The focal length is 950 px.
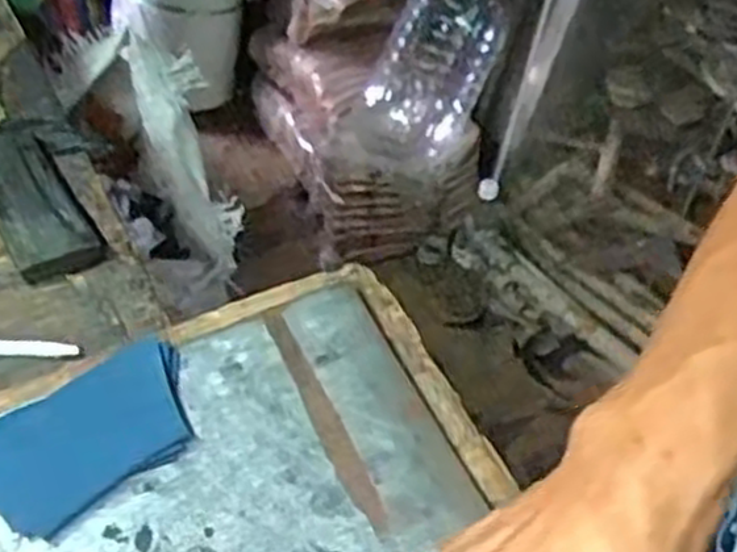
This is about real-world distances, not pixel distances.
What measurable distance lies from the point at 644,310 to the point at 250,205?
2.644 ft

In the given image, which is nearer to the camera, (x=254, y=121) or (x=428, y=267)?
(x=428, y=267)

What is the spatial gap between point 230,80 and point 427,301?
2.500 feet

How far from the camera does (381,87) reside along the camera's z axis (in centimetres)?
169.6

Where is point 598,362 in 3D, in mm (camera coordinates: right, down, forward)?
(407, 153, 1707)

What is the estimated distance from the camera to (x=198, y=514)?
43.0 centimetres

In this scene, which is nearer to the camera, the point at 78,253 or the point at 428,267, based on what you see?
the point at 78,253

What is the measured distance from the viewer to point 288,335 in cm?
49.9

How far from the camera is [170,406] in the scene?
1.535 ft

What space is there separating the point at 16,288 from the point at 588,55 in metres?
1.455

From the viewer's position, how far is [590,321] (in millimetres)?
1677

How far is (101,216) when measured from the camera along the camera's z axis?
63.2 cm

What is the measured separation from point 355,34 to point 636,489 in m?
1.731

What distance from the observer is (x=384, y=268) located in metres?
1.818

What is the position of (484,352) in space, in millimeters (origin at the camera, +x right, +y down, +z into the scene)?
(213, 141, 1748)

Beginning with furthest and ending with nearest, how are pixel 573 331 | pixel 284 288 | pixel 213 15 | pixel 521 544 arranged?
pixel 213 15, pixel 573 331, pixel 284 288, pixel 521 544

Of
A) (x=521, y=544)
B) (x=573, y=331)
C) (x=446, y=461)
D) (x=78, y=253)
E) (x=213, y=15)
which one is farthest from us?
(x=213, y=15)

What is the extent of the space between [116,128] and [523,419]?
2.840ft

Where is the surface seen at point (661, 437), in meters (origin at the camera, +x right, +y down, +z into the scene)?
(0.097, 0.053, 0.319)

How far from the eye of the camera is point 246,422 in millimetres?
464

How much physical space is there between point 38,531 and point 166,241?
0.684 metres

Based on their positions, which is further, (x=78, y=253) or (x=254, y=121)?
(x=254, y=121)

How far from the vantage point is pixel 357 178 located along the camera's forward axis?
1.717 metres
